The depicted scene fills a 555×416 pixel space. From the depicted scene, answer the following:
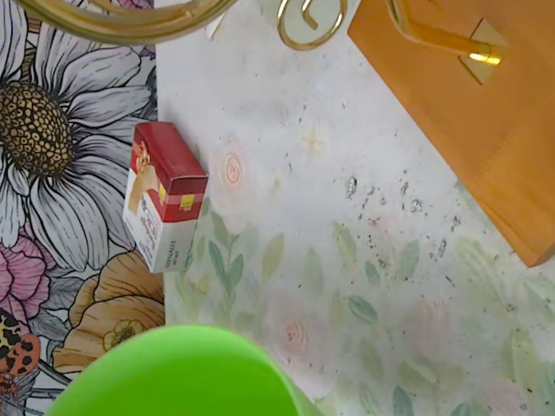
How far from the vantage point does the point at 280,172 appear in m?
0.528

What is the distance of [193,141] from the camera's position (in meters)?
0.670

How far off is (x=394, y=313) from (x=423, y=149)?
12.2 centimetres

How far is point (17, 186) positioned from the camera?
2.255 feet

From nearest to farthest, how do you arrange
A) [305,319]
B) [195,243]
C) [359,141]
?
[359,141]
[305,319]
[195,243]

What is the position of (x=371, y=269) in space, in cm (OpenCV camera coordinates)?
(7.9, 5.0, 43.5)

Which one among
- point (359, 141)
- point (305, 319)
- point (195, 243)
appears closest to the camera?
point (359, 141)

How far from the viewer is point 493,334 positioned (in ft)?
1.112

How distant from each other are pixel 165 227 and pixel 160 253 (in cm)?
3.9

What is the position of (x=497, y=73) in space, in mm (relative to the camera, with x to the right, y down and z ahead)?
(129, -71, 307)

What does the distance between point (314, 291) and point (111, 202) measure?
0.357 meters

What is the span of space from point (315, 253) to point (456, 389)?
17.9 centimetres

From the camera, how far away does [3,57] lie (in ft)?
2.180

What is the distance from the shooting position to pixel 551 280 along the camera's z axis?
303 millimetres

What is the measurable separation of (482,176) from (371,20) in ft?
0.449

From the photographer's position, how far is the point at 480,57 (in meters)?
0.311

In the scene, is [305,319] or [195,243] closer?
[305,319]

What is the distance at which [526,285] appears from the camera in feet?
1.040

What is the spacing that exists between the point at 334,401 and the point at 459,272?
19.3 cm

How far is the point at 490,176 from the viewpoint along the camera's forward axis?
0.314 meters

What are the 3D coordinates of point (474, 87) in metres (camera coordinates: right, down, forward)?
(0.120, -0.066, 0.321)

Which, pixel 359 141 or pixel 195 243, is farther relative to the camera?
pixel 195 243
